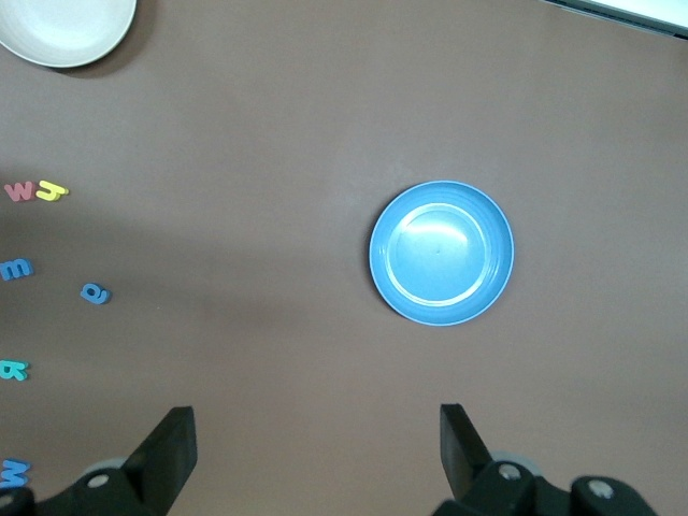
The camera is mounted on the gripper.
- How should the jaws travel relative to themselves to get to the blue plate at (441, 253)? Tell me briefly.
- The fingertips need to go 14.7 centimeters to the right, 2.0 centimeters up and 41.8 centimeters forward.
